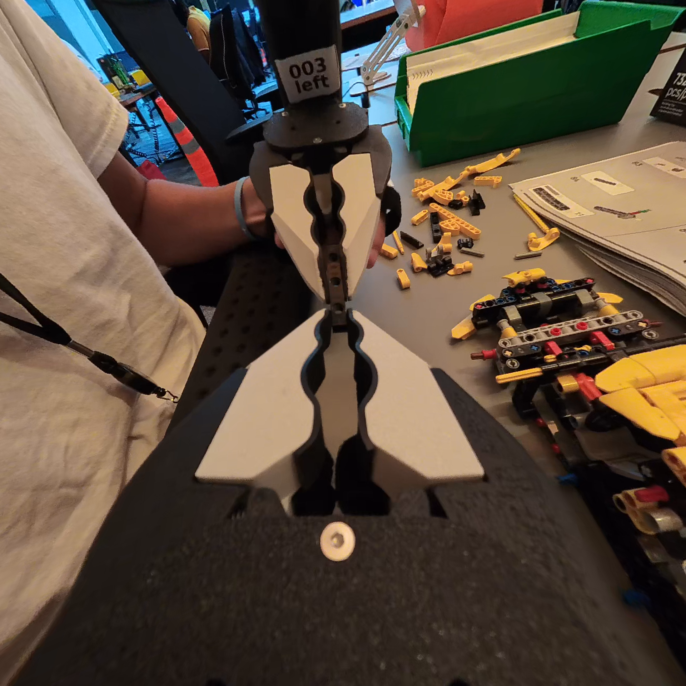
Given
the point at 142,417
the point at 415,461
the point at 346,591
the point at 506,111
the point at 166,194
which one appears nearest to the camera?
the point at 346,591

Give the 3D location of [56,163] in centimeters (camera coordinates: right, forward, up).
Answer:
(-20.0, 20.2, 12.6)

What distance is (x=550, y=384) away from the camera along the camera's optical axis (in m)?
0.184

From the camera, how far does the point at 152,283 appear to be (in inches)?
10.69

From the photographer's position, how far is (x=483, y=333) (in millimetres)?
231

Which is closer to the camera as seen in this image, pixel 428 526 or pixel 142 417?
pixel 428 526

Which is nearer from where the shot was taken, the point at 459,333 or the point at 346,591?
the point at 346,591

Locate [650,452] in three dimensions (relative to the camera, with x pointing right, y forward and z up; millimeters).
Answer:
(152, 142, -54)

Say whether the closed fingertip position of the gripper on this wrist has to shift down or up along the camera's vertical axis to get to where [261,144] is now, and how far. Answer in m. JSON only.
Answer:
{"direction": "up", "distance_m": 0.122}

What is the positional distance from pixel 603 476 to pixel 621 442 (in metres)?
0.028

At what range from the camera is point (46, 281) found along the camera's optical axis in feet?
0.610

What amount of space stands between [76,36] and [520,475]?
5421 millimetres

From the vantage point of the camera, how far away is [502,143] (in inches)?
16.12

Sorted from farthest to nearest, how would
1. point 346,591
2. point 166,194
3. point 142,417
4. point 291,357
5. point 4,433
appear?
point 166,194 → point 142,417 → point 4,433 → point 291,357 → point 346,591

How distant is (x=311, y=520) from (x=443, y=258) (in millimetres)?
284

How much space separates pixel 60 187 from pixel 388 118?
2.060 ft

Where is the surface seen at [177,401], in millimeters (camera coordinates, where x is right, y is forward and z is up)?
(-144, 250, -50)

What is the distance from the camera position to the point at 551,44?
458mm

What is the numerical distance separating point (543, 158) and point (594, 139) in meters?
0.071

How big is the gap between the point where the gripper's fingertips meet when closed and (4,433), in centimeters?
19.5

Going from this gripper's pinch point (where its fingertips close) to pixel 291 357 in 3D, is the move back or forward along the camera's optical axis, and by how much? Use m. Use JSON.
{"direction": "back", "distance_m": 0.052}

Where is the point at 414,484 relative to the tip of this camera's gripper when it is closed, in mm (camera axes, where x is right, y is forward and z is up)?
(17, -88, -47)

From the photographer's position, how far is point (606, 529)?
139 millimetres

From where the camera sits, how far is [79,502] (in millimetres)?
187

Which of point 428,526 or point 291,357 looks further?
point 291,357

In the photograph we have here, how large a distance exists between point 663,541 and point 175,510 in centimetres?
18.0

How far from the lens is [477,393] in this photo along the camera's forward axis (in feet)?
0.659
